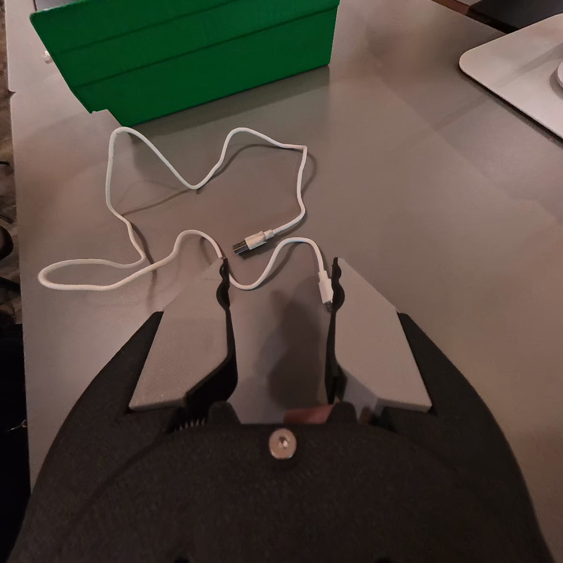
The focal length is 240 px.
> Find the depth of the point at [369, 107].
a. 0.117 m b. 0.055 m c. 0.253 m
c
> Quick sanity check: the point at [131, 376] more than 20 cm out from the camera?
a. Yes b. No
b
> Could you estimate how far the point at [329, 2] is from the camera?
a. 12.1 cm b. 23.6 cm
b
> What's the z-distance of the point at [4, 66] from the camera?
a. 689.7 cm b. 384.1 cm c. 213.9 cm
c
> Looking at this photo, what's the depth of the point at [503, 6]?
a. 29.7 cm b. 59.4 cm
a
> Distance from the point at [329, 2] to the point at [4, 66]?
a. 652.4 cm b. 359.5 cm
b
